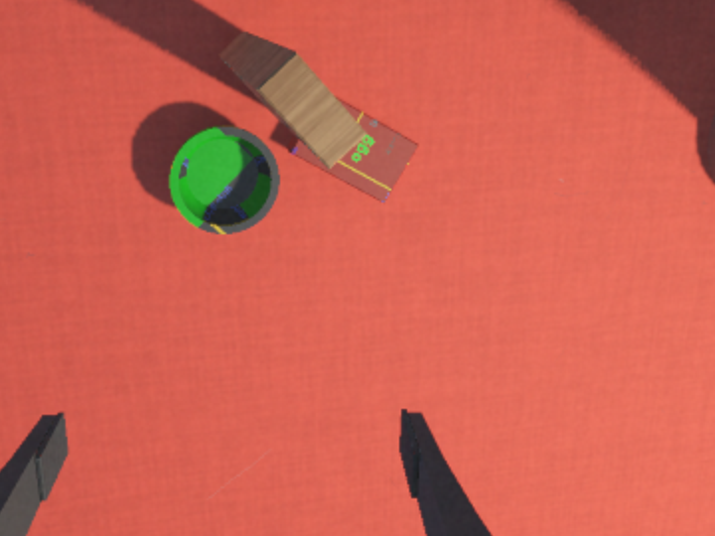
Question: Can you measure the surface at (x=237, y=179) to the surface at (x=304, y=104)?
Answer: ~0.14 m

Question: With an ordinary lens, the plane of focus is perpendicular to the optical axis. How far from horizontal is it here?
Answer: ~25°

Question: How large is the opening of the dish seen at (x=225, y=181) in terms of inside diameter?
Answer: ~0.04 m

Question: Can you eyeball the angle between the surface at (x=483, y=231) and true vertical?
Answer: ~90°

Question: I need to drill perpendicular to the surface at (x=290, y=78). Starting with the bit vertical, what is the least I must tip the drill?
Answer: ~1°

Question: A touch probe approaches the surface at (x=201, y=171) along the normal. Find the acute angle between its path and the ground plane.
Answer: ~90°

